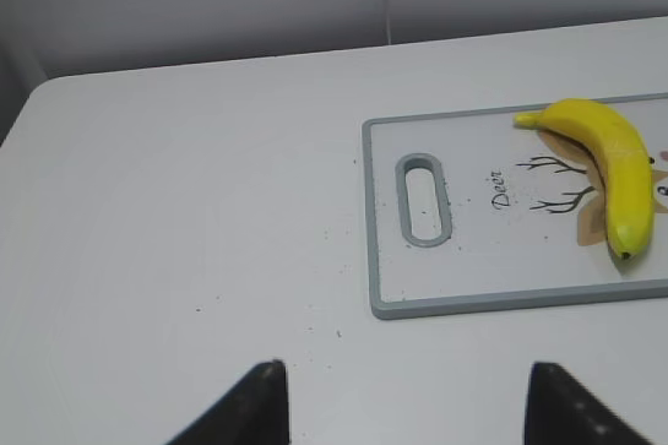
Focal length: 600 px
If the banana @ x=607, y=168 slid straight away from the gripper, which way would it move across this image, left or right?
right

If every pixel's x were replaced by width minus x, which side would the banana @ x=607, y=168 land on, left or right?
left

